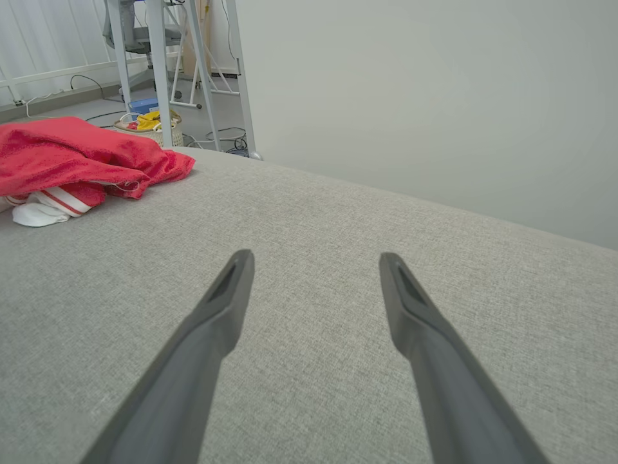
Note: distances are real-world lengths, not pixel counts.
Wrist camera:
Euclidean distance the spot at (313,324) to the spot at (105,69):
334.5 cm
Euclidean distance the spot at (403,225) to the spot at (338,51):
39.1 cm
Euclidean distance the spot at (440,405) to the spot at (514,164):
50.3 cm
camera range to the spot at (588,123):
39.0 cm
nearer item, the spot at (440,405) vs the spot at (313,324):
the spot at (440,405)
